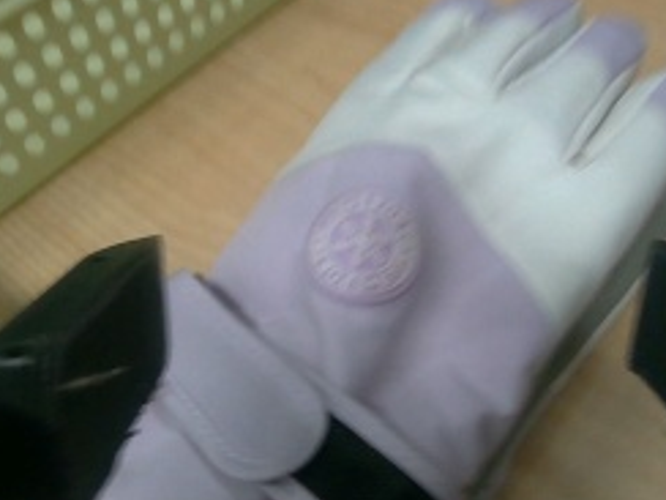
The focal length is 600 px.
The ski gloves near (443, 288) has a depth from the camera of 150 millimetres.
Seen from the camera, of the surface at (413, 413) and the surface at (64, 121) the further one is the surface at (64, 121).
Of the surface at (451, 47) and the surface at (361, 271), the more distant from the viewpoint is the surface at (451, 47).
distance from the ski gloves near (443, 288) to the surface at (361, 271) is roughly 23 millimetres
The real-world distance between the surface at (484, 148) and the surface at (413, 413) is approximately 76 millimetres.
